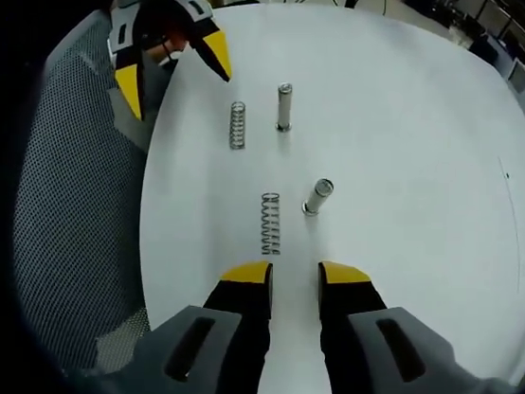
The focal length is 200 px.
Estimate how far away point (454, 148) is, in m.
0.221
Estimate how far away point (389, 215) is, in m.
0.179
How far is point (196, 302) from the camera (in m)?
0.141
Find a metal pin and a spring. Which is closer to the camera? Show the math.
Metal pin: pixel (285, 89), depth ≈ 15.3 cm
Spring: pixel (271, 204), depth ≈ 17.8 cm
Comparison: 15.3 < 17.8
Closer: metal pin
